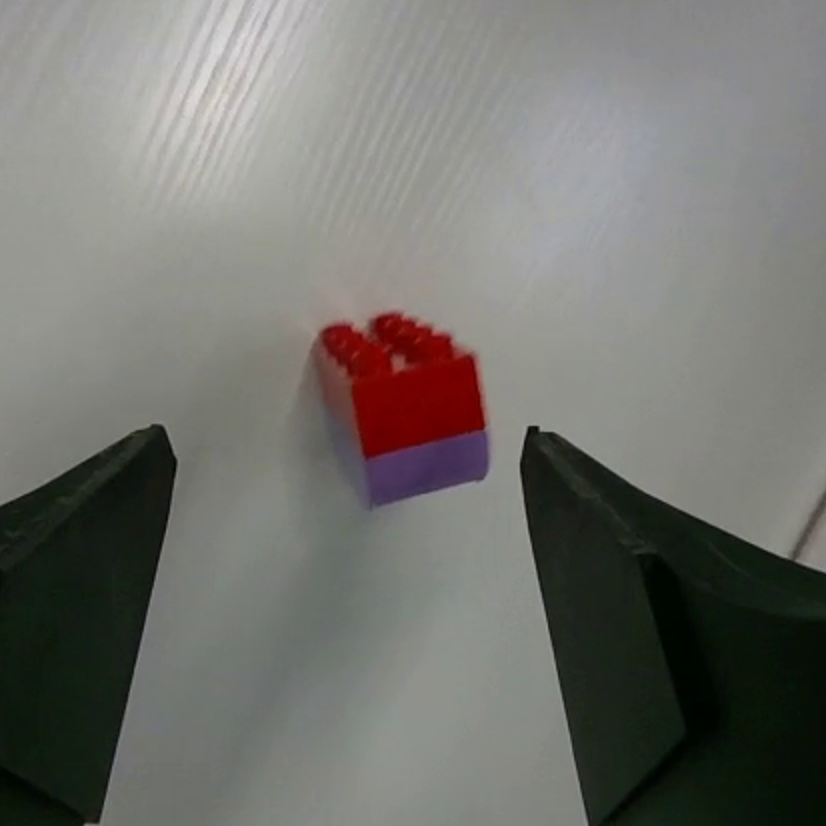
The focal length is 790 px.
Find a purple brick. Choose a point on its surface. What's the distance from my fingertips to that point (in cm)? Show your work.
Where the fingertips would meet: at (344, 448), depth ≈ 14.9 cm
Purple brick: at (401, 475), depth ≈ 19.1 cm
Ahead = object depth − fingertip depth = 19.1 − 14.9 = 4.2 cm
Right of the fingertips ≈ 1.2 cm
Down from the fingertips ≈ 1.2 cm
Straight-line distance = √(ahead² + right² + down²) = √(4.2² + 1.2² + 1.2²) = 4.5 cm
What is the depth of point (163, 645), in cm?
24.6
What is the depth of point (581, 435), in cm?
26.6
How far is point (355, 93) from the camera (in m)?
0.23
